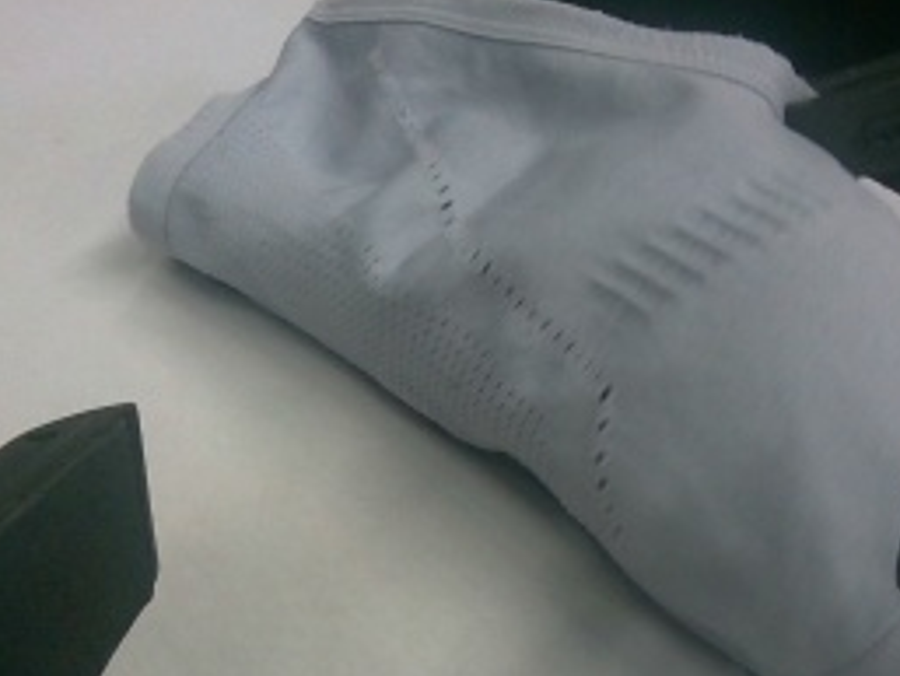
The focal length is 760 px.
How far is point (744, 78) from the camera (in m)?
0.192
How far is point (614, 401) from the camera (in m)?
0.172
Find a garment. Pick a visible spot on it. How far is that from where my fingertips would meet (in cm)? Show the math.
Where the fingertips would meet: at (524, 455), depth ≈ 11.2 cm
Garment: at (509, 190), depth ≈ 19.2 cm
Forward = object depth - fingertip depth = 19.2 - 11.2 = 8.0 cm
Right of the fingertips ≈ 0.4 cm
Down from the fingertips ≈ -6.2 cm
Total distance = √(forward² + right² + down²) = √(8.0² + 0.4² + (-6.2)²) = 10.1 cm
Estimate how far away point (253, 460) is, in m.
0.202
